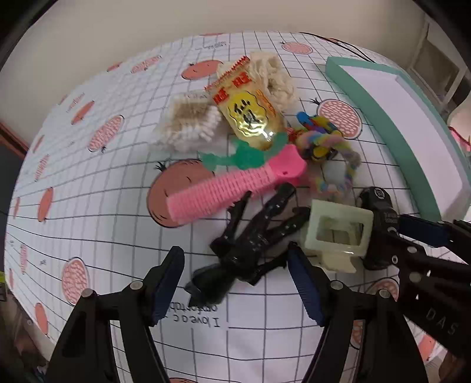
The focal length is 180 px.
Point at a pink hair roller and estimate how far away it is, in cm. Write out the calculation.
Position in the image: (210, 196)
Edges: (170, 216), (302, 159)
Span in pixels = sqrt((302 - 170)**2 + (216 - 159)**2) = 144 px
Real span ~ 11.8 cm
Depth = focal length * real span / span in pixels = 180 * 11.8 / 144 = 14.8 cm
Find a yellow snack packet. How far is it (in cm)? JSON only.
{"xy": [254, 120], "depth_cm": 14.1}
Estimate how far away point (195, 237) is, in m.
0.149
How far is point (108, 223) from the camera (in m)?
0.162
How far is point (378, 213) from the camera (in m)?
0.103
